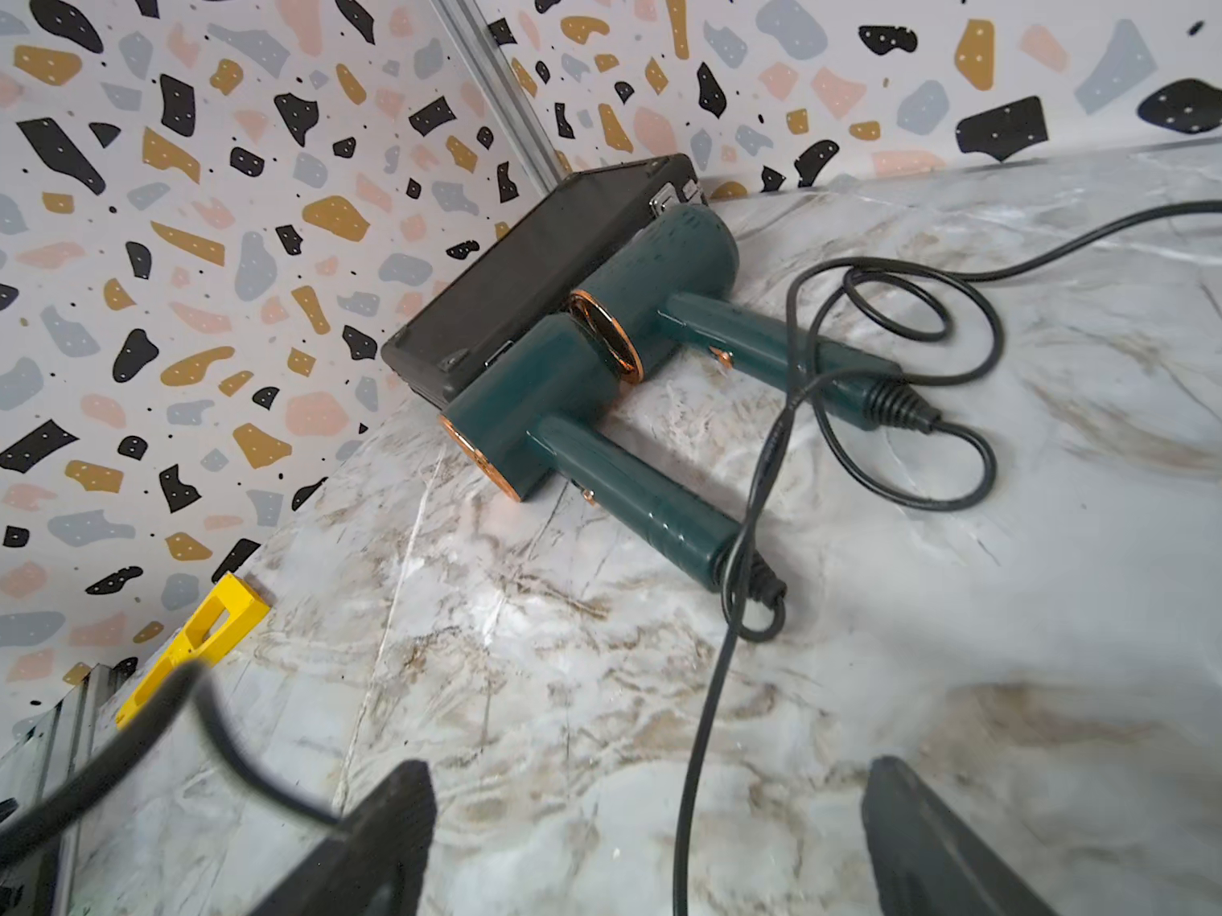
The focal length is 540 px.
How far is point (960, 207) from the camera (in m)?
0.353
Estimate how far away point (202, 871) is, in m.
0.306
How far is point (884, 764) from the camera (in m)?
0.092
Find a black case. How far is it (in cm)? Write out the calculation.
Position in the image: (513, 286)
Endpoints: (400, 376), (677, 154)
Size in pixels = sqrt((677 - 400)**2 + (376 - 154)**2) = 355 px
Real size ~ 30.9 cm
Distance from the camera = focal length * real size / size in pixels = 540 * 30.9 / 355 = 47.0 cm
